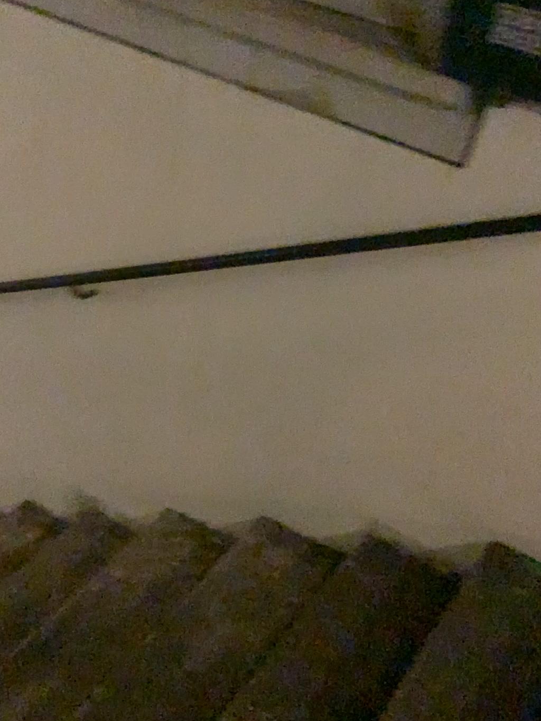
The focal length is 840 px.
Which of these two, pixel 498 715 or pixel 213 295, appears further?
pixel 213 295

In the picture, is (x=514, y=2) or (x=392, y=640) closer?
(x=514, y=2)

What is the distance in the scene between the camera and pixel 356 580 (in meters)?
2.18

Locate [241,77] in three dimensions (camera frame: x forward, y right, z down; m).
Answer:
(1.88, -0.07, -0.64)

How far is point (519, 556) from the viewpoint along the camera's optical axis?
206 centimetres

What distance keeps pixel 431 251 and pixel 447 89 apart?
359 mm

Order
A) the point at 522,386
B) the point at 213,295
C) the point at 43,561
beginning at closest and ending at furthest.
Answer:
1. the point at 522,386
2. the point at 213,295
3. the point at 43,561

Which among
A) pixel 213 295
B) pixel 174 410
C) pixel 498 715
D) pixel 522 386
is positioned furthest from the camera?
pixel 174 410

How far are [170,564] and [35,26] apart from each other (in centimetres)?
154

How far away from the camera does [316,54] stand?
67.8 inches

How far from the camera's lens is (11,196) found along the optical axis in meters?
2.44

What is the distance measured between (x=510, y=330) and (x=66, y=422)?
1.56 metres

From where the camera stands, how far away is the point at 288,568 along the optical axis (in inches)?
91.6

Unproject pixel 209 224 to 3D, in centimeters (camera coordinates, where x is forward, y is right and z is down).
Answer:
(212, -15, -35)

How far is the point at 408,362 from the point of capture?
2.00m

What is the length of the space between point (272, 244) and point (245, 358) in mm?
368

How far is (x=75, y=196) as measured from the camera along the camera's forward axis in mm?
2310

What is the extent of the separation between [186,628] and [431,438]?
770 mm

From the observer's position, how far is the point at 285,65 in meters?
1.81

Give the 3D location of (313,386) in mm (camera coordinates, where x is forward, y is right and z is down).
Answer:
(2195, 109, 67)

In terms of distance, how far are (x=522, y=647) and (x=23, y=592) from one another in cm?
146

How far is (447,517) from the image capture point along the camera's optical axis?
2.15m

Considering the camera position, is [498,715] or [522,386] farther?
[522,386]
